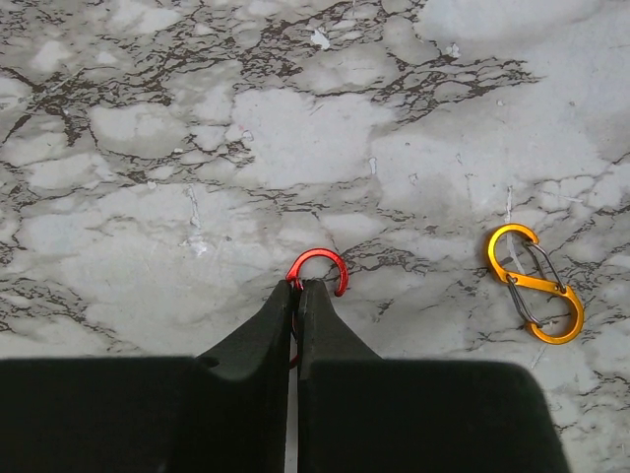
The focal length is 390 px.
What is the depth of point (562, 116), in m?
0.158
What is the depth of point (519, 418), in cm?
3.1
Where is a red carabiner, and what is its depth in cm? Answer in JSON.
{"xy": [318, 251], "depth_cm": 15.3}
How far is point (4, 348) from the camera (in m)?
0.151
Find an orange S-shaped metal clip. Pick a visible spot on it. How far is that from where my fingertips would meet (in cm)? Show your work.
Where the fingertips would meet: at (299, 289), depth ≈ 14.9 cm
Orange S-shaped metal clip: at (515, 280), depth ≈ 14.8 cm
Forward = object depth - fingertip depth = 14.8 - 14.9 = -0.1 cm
Right of the fingertips ≈ 8.3 cm
Down from the fingertips ≈ -0.4 cm
Total distance = √(forward² + right² + down²) = √((-0.1)² + 8.3² + (-0.4)²) = 8.3 cm
